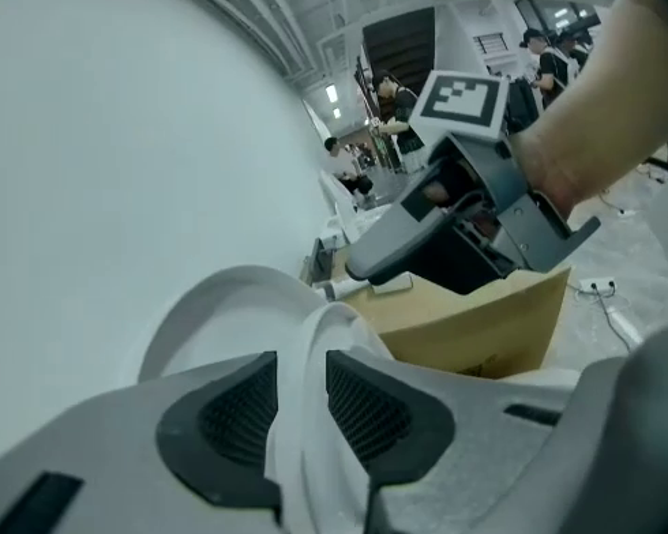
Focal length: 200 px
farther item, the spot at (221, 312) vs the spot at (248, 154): the spot at (248, 154)
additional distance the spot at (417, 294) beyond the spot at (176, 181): 6 in
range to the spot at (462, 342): 18 in
